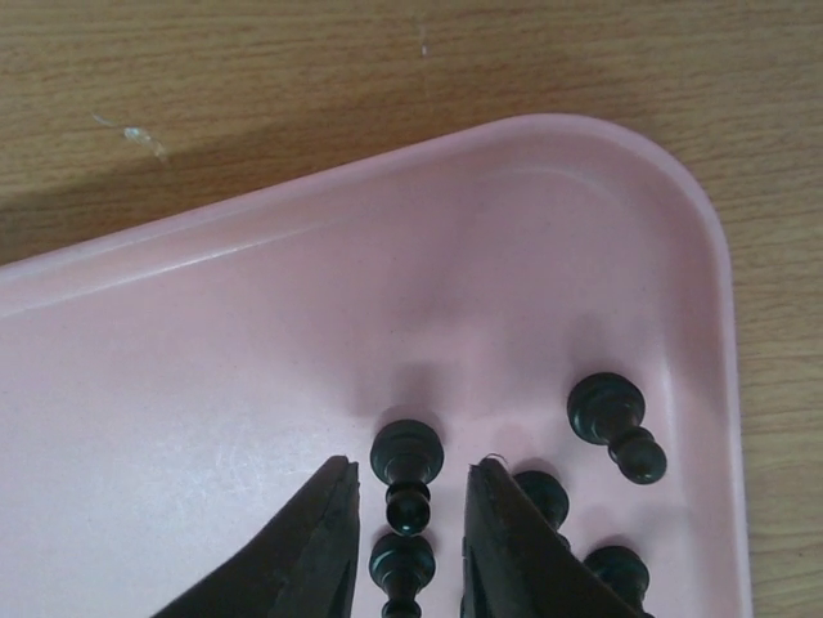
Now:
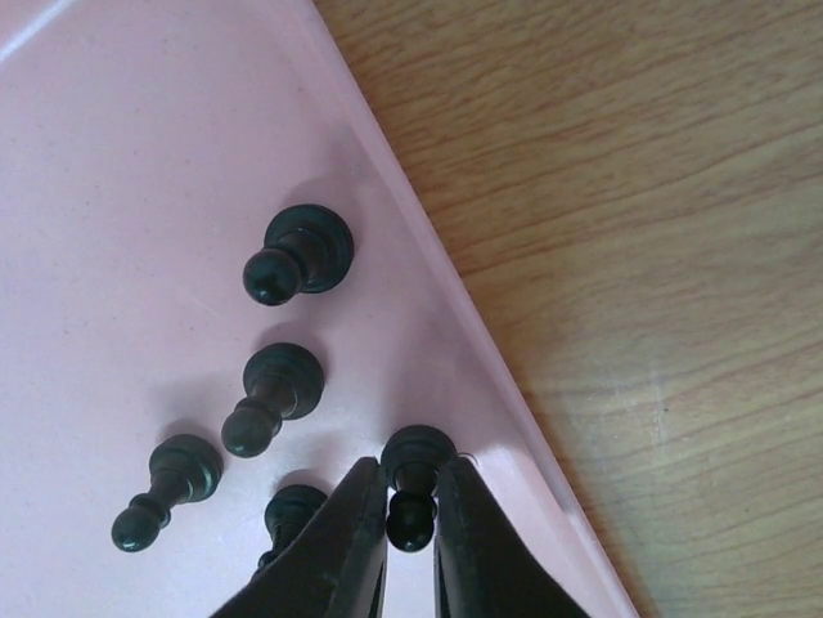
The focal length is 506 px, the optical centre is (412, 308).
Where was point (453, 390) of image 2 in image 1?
[660, 525]
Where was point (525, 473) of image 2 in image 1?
[688, 591]
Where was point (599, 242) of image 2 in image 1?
[803, 435]
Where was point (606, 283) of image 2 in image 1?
[795, 463]
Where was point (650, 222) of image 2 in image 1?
out of view
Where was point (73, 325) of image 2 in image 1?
[341, 425]
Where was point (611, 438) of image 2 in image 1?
[753, 570]
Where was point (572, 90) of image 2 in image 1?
out of view
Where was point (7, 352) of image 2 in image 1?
[254, 437]
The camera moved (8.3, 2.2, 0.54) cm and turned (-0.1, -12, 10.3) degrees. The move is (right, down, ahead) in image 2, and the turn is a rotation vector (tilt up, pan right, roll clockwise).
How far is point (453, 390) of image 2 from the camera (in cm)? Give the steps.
In image 1: (660, 525)
Lens distortion: small
With the camera's turn undone = (660, 525) rotated by (0.1, 12, -10.3) degrees = (851, 491)
Disparity in x = 851 - 453 = 398 px
Pixels from centre = 851 - 412 = 439 px
Depth = (focal length * move right - pixels from centre * move ahead) / disparity = (506 * 8.3 - 439 * 0.54) / 398 = (4199.8 - 237.06) / 398 = 3962.74 / 398 = 10.0 cm
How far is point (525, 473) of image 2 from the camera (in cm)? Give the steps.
In image 1: (688, 591)
Lens distortion: small
With the camera's turn undone = (688, 591) rotated by (0.1, 12, -10.3) degrees = (903, 564)
Disparity in x = 903 - 525 = 378 px
Pixels from centre = 903 - 412 = 491 px
Depth = (focal length * move right - pixels from centre * move ahead) / disparity = (506 * 8.3 - 491 * 0.54) / 378 = (4199.8 - 265.14) / 378 = 3934.66 / 378 = 10.4 cm
